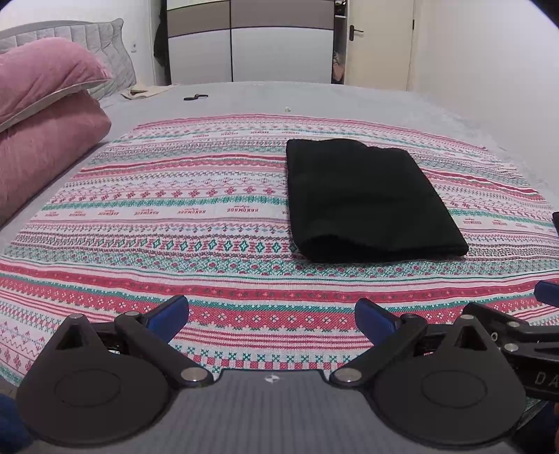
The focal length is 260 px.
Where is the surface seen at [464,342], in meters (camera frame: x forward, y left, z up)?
(0.075, -0.074, -0.041)

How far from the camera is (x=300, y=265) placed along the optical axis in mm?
229

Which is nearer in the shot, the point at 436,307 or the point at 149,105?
the point at 436,307

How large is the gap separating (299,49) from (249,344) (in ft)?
7.049

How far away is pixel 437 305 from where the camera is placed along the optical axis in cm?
18.8

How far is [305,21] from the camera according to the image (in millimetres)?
1471

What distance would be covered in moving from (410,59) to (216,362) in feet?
9.201

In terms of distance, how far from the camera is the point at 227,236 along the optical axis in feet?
0.856

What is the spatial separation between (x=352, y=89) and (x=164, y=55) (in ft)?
5.752

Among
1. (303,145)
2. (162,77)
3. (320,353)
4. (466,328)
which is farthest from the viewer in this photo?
(162,77)

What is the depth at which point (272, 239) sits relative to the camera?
258mm

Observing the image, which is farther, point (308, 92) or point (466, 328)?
point (308, 92)

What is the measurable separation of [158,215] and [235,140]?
0.881 ft

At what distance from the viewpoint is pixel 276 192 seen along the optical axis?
1.067 feet

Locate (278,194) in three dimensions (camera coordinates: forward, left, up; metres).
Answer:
(0.323, -0.003, 0.056)

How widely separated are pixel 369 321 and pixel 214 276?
145mm

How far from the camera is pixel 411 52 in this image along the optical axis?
1.756 metres

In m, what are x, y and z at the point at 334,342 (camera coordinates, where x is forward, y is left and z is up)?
(0.170, -0.041, -0.074)

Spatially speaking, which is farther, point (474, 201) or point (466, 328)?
point (474, 201)

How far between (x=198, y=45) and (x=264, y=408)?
7.860ft

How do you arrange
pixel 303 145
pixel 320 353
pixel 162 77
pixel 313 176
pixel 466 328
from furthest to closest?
pixel 162 77 > pixel 303 145 > pixel 313 176 > pixel 320 353 > pixel 466 328

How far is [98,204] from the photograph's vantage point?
318 mm

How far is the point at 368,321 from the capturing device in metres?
0.115
